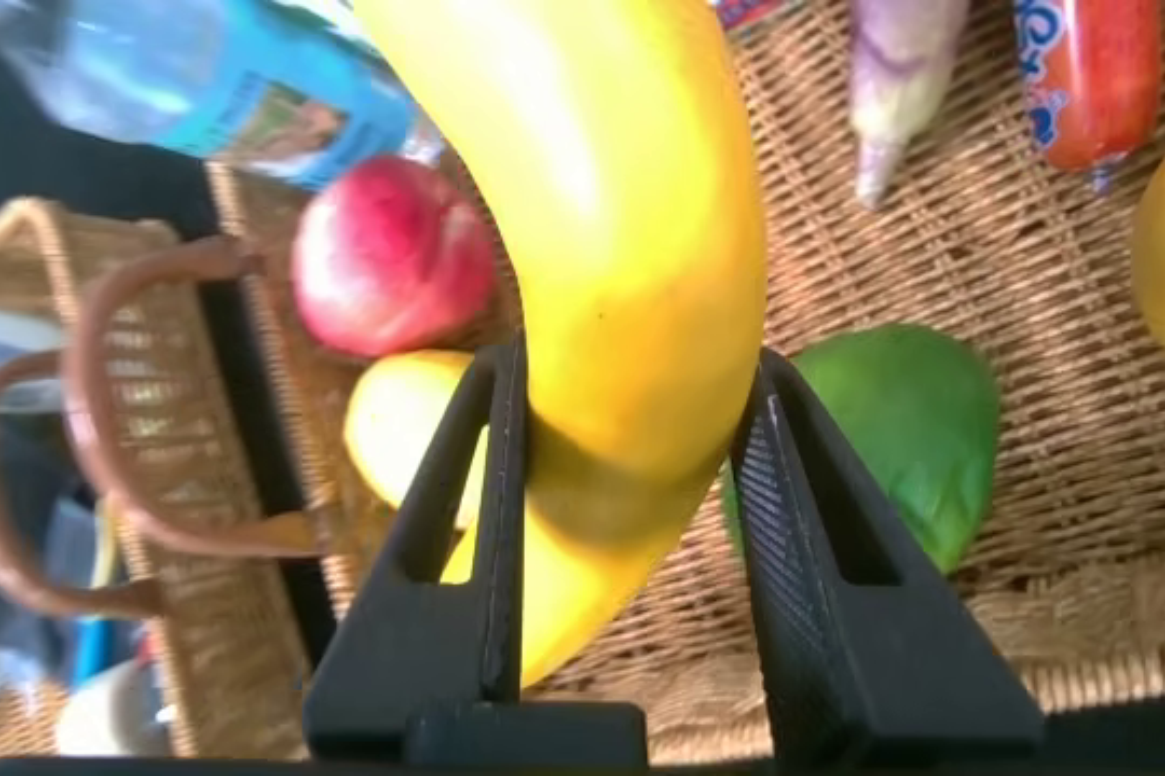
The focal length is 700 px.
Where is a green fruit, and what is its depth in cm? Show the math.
Position in the image: (907, 389)
Edges: (868, 331), (989, 506)
Size in pixels = √((989 − 868)² + (506 − 331)²) = 213 px
True size ≈ 5.2 cm
Depth = focal length × true size ÷ size in pixels = 700 × 5.2 ÷ 213 = 17.1 cm
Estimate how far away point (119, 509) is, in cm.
20.5
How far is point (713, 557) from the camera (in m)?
0.246
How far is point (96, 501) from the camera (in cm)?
38.0
